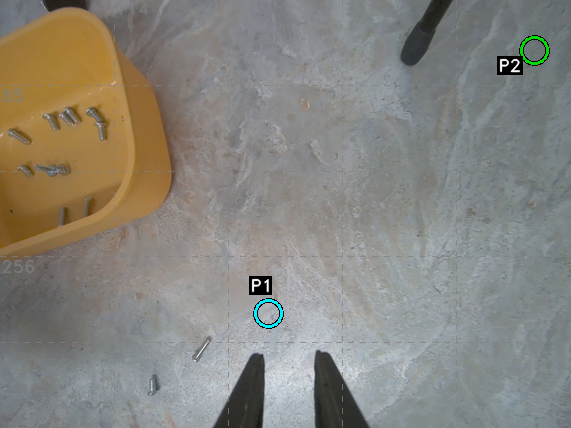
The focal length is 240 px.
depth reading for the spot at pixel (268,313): 0.223 metres.
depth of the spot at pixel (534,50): 0.198 metres.
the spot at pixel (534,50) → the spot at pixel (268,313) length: 0.305 metres.
